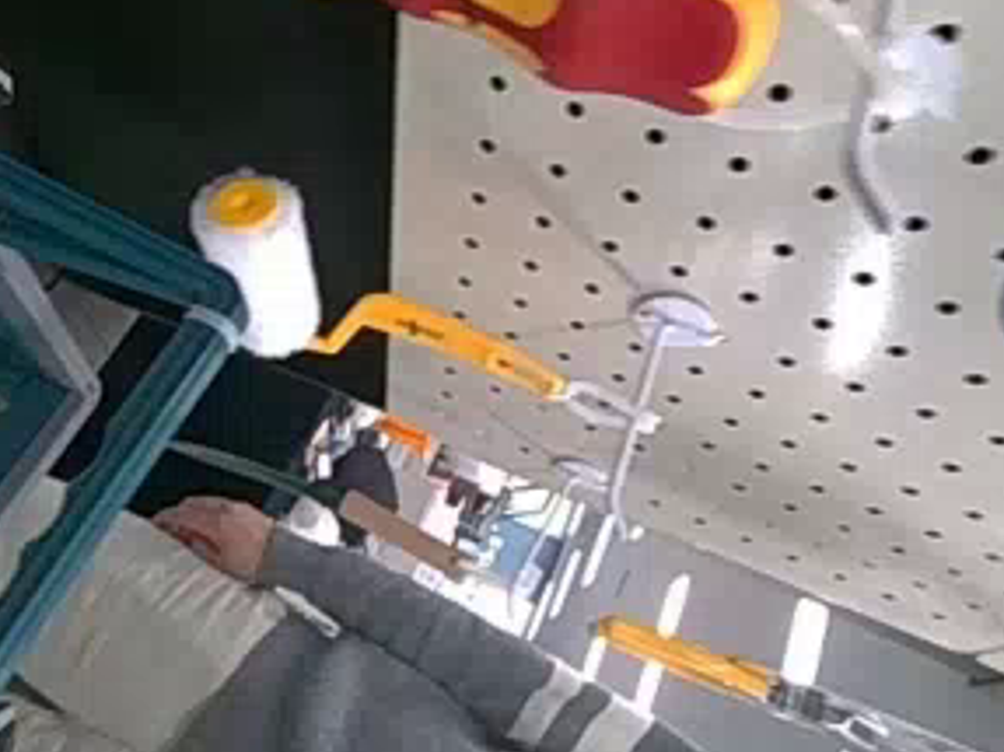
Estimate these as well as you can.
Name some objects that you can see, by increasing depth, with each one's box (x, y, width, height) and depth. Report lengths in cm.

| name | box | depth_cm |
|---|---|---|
| white paint roller | [192, 171, 130, 186] | 29.1 |
| metal pegboard hook | [605, 290, 119, 245] | 32.4 |
| yellow-handled tool | [311, 294, 259, 105] | 32.6 |
| yellow-handled tool | [598, 616, 182, 87] | 41.6 |

